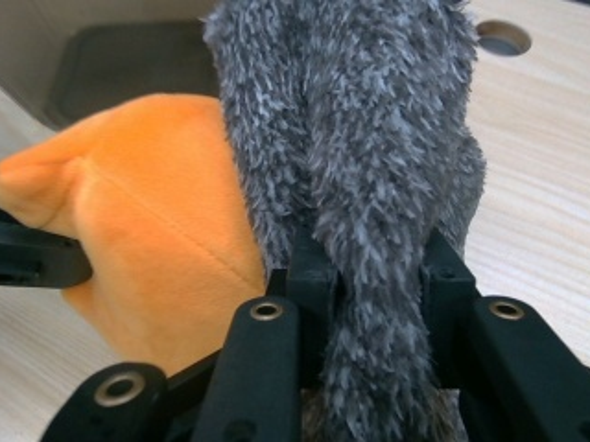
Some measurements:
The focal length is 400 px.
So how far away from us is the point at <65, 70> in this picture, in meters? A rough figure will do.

about 0.32 m

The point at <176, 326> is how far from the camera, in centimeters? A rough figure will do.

about 11 cm

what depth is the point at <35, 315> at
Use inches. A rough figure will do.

about 9 in

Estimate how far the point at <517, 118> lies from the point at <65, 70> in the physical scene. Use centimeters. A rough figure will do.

about 34 cm

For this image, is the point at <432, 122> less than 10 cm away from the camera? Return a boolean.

true

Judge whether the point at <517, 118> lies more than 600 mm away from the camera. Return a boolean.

false

